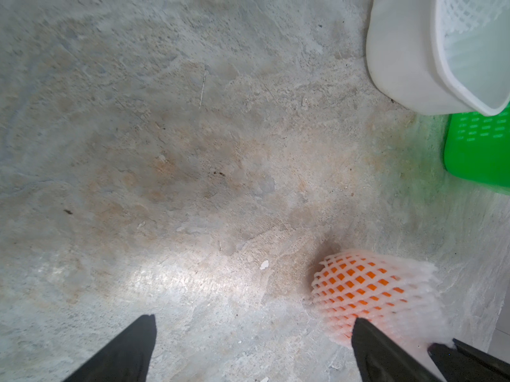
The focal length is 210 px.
What is the projected distance from the fingertips to the green basket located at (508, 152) along the approach direction? -> approx. 16.0cm
how much to move the arm left or right and up or down so it lines up with the green basket -> right by 26.6cm; up by 3.0cm
